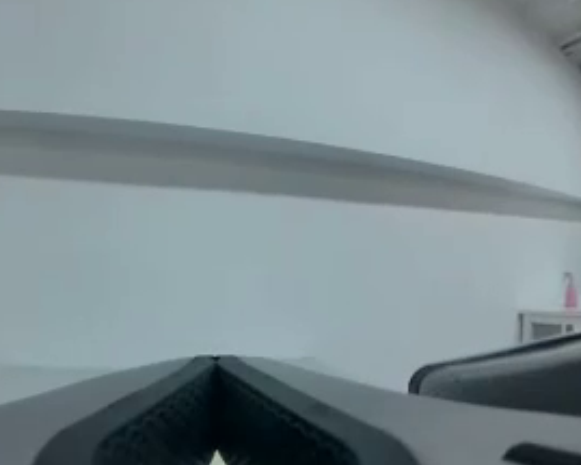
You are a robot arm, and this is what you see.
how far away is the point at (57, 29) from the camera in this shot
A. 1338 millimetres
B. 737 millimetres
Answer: B
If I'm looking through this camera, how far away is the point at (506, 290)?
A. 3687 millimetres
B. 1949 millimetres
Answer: B
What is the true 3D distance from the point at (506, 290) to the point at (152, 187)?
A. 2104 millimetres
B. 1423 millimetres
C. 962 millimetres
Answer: A
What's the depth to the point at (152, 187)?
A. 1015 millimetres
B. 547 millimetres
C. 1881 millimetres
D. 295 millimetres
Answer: A
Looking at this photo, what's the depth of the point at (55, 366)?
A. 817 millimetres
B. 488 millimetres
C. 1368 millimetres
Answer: A
